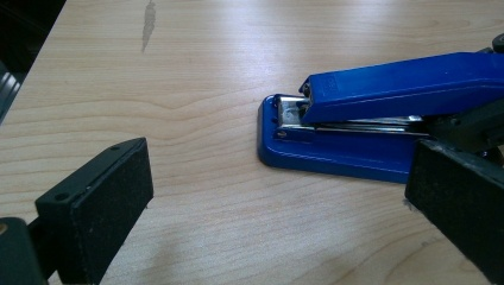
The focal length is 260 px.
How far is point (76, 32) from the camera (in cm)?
20.5
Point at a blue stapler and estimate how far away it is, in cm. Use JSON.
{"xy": [345, 130], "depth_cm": 13.7}
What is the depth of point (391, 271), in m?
0.111
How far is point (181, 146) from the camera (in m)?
0.143
